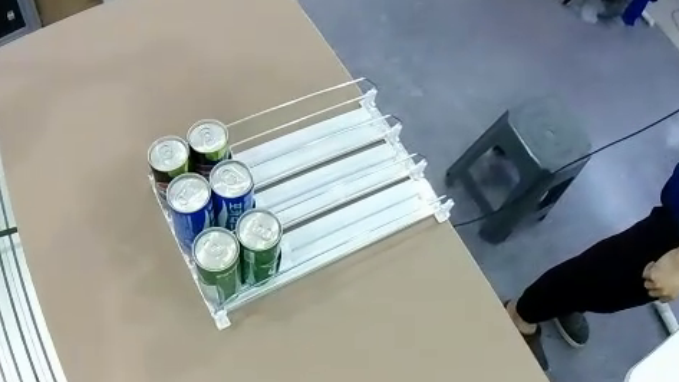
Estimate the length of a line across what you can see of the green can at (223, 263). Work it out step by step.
Physical size ≈ 4.6 cm
Endpoints: (197, 265), (239, 263)
Size in pixels = √((239 − 197)² + (265 − 263)²) = 42 px
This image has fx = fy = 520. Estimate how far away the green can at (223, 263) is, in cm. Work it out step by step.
Depth = focal length × physical size ÷ size in pixels = 520 × 4.6 ÷ 42 = 57.0 cm
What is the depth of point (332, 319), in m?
0.688
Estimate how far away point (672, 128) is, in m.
2.325
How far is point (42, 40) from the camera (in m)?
0.758
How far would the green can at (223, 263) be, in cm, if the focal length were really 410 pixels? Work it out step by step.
Depth = focal length × physical size ÷ size in pixels = 410 × 4.6 ÷ 42 = 44.9 cm
